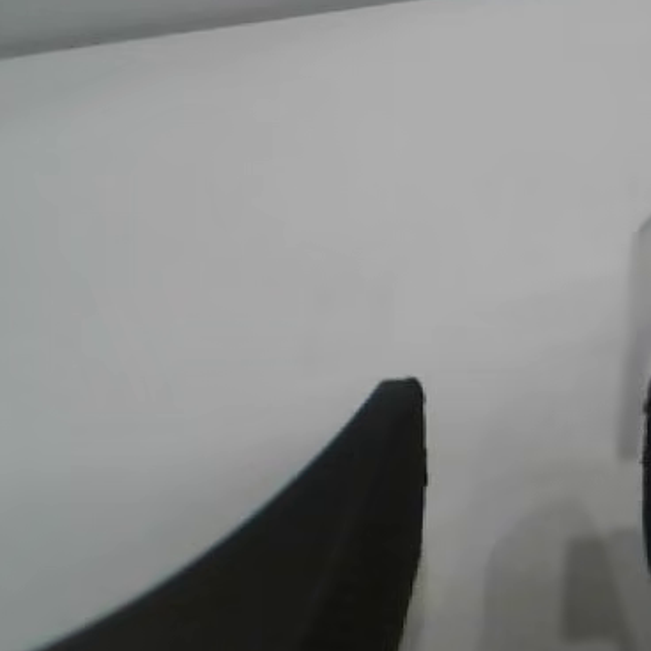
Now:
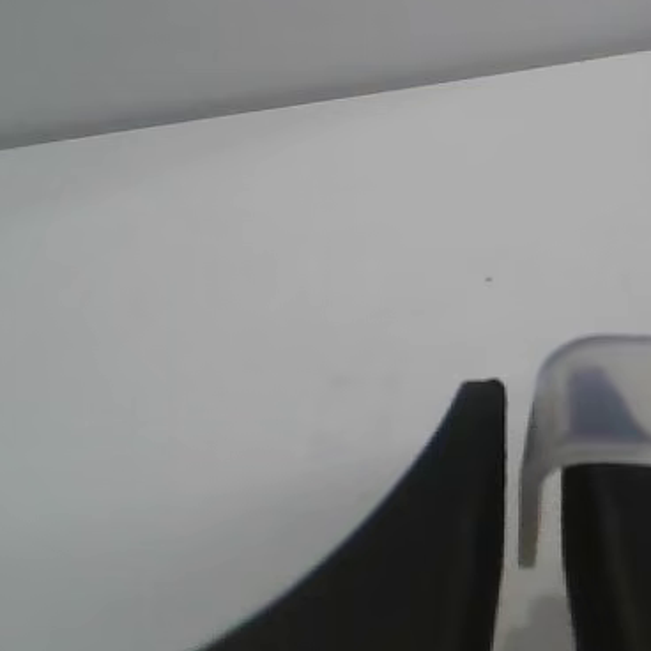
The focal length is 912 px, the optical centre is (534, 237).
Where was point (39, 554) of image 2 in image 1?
[51, 465]
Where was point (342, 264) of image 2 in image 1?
[362, 179]
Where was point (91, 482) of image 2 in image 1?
[103, 393]
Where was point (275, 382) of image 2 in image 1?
[295, 295]
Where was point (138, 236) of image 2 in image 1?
[148, 150]
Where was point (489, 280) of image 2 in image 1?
[517, 195]
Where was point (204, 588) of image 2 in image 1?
[225, 499]
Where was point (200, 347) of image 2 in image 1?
[216, 260]
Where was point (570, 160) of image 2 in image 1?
[599, 76]
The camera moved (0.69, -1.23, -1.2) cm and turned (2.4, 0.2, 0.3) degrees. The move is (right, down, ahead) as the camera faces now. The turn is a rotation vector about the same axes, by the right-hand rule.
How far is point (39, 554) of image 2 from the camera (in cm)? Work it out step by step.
In image 1: (51, 465)
Lens distortion: small
Corrected for the turn = (51, 465) rotated by (-2.4, -0.2, -0.3) degrees = (43, 509)
Disparity in y = 509 - 554 = -45 px
Pixels from centre = 509 - 237 = 272 px
Depth = (focal length * move down - pixels from centre * move ahead) / disparity = (912 * (-1.23) - 272 * (-1.2)) / (-45) = (-1121.76 - (-326.4)) / (-45) = -795.36 / (-45) = 17.7 cm
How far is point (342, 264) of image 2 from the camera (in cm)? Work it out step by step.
In image 1: (362, 179)
Lens distortion: small
Corrected for the turn = (362, 179) rotated by (-2.4, -0.2, -0.3) degrees = (359, 218)
Disparity in y = 218 - 264 = -46 px
Pixels from centre = 218 - 237 = -19 px
Depth = (focal length * move down - pixels from centre * move ahead) / disparity = (912 * (-1.23) - (-19) * (-1.2)) / (-46) = (-1121.76 - 22.8) / (-46) = -1144.56 / (-46) = 24.9 cm
